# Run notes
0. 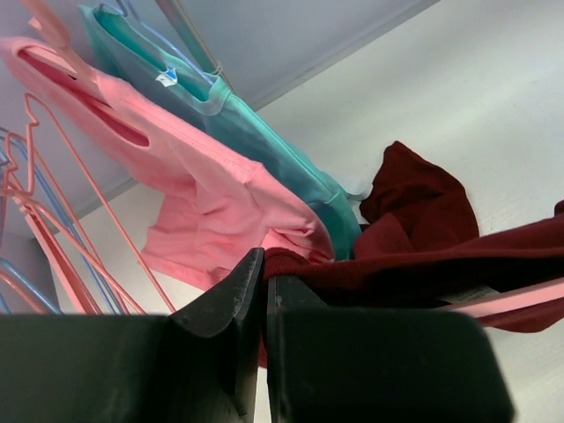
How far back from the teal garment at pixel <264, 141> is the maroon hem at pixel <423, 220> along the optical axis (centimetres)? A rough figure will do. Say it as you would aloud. Twenty-one centimetres
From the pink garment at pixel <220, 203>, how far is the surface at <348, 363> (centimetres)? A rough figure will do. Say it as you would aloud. Fifty centimetres
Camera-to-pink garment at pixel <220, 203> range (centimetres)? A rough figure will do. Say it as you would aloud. Fifty-two centimetres
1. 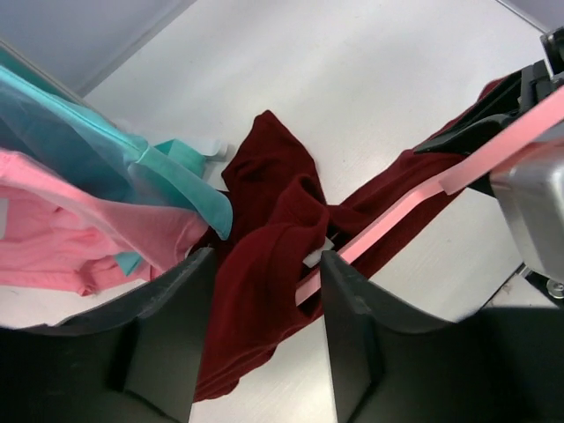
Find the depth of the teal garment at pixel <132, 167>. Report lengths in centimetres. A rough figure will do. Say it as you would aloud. Twenty-nine centimetres
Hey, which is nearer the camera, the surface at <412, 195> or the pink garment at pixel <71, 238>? The surface at <412, 195>
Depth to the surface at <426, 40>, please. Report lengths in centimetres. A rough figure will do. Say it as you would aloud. Fifty-seven centimetres
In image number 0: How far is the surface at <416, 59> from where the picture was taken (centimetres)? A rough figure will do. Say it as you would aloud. Sixty-three centimetres
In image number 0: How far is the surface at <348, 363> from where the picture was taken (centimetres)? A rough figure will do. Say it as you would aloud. Three centimetres
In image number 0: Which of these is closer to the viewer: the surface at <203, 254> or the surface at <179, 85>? The surface at <179, 85>
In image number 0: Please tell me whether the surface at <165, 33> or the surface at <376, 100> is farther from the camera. The surface at <376, 100>
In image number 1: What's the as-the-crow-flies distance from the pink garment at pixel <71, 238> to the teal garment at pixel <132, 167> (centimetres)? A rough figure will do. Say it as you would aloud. Twenty-eight centimetres
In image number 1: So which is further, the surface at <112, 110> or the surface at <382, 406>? The surface at <112, 110>
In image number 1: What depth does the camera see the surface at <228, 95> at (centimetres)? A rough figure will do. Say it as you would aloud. Fifty-eight centimetres
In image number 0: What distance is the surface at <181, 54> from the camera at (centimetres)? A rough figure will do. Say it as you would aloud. Thirty-three centimetres
